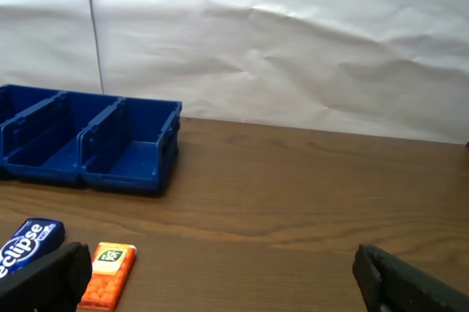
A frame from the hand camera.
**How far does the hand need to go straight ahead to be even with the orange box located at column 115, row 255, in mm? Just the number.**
121

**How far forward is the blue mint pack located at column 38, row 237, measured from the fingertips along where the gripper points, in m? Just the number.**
0.127

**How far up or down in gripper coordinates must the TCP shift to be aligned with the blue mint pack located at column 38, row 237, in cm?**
12.3 down

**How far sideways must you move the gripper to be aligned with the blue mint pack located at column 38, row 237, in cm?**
18.3 to the left

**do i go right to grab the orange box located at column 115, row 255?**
No.

